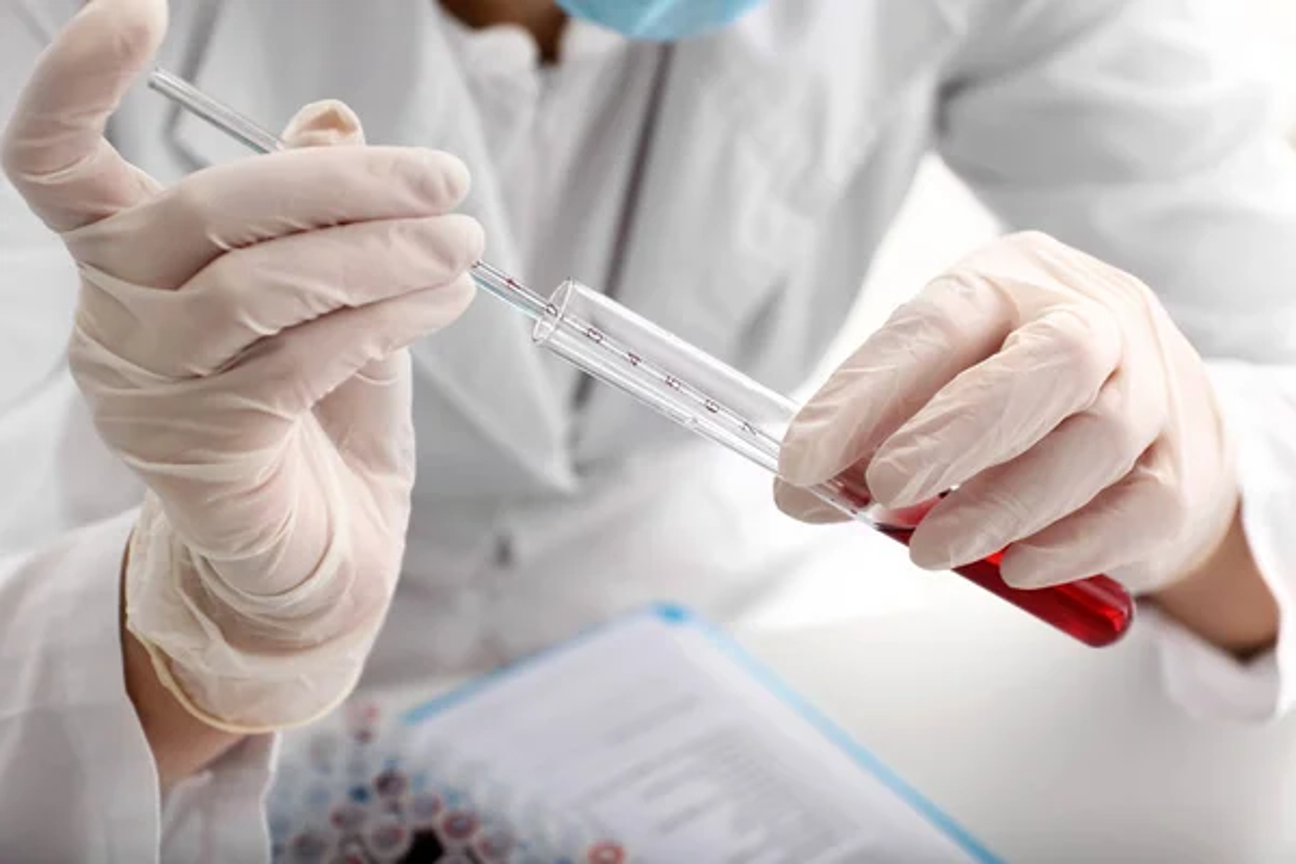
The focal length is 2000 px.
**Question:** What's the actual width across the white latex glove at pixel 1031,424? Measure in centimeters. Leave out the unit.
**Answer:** 9.9

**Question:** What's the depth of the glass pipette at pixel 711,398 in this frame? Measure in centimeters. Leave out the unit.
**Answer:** 48.3

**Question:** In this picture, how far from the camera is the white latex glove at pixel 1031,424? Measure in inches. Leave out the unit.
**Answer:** 18.4

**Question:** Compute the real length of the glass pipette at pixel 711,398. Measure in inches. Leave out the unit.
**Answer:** 10.5

